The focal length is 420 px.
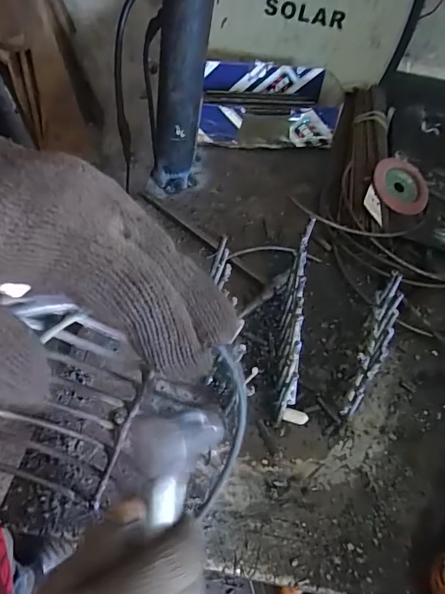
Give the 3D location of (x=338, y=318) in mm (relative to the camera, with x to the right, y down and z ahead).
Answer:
(130, 25, 475)

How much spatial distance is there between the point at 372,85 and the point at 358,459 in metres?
0.627

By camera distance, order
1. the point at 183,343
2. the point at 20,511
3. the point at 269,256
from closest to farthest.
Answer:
1. the point at 183,343
2. the point at 20,511
3. the point at 269,256

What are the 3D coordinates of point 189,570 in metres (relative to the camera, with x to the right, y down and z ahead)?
(-0.018, 0.148, 0.229)

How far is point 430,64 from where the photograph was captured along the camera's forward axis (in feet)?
2.840

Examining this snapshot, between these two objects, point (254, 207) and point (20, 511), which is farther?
point (254, 207)

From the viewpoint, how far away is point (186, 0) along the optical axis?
1.273 ft

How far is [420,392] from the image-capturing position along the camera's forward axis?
0.433 metres

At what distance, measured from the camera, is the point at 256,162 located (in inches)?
24.53

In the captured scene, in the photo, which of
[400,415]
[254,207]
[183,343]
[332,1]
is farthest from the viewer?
[332,1]

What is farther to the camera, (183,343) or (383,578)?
(383,578)

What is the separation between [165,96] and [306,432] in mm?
390

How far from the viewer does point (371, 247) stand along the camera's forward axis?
53.4 centimetres

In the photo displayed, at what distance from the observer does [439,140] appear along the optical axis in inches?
27.82

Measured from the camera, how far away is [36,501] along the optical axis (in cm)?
31.6

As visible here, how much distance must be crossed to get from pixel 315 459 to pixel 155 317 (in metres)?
0.281

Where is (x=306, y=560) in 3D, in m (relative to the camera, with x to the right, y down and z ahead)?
(0.064, 0.199, 0.321)

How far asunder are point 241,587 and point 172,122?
107.1 cm

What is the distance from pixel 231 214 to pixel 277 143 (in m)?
0.165

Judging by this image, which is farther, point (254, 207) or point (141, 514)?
point (254, 207)

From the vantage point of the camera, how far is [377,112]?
67.4cm

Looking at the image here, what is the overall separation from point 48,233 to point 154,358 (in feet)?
0.193

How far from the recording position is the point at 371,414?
410 millimetres
